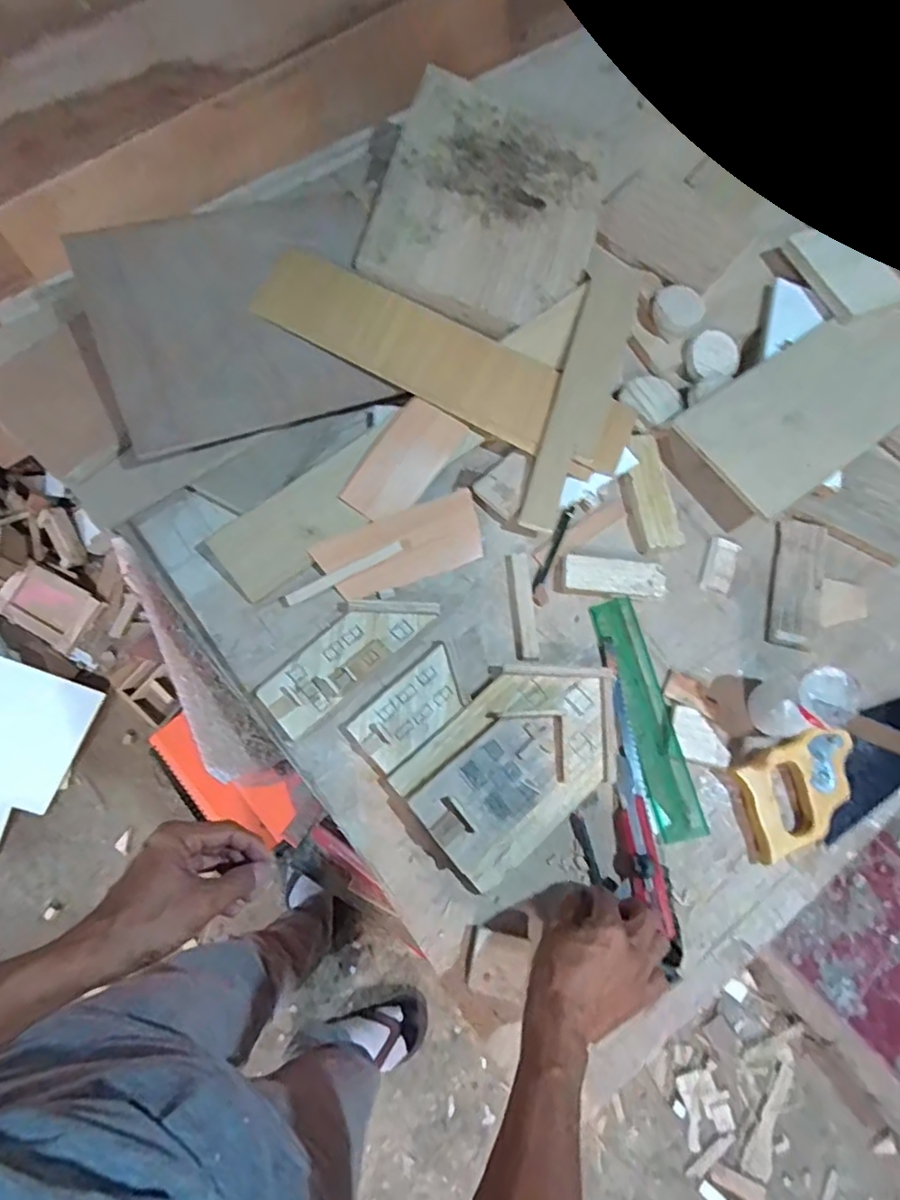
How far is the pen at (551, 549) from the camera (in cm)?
69.9
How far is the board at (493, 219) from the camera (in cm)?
77.9
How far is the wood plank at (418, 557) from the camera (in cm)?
68.8
